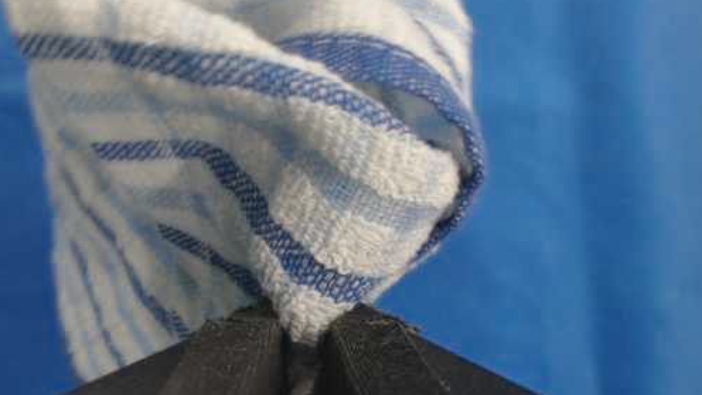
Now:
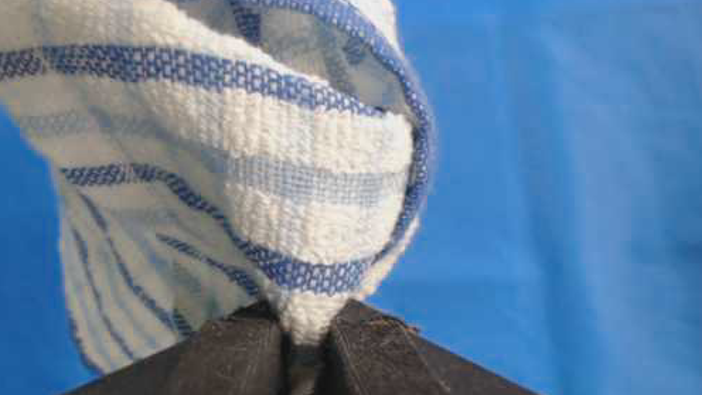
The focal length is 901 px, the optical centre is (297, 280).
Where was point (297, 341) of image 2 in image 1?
moved
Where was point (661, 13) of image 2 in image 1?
out of view
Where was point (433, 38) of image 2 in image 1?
out of view
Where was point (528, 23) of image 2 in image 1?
out of view
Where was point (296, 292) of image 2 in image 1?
moved
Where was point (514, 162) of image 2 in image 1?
out of view
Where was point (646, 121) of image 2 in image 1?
out of view
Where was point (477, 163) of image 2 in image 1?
out of view
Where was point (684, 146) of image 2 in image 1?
out of view
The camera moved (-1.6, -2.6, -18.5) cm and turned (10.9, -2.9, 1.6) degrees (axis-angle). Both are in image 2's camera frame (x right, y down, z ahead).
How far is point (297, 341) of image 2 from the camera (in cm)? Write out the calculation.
In image 1: it moved, so can't triangulate
Estimated depth ≈ 13.3 cm
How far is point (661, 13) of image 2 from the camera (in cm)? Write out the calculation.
In image 1: out of view, so can't triangulate
Estimated depth ≈ 63.5 cm
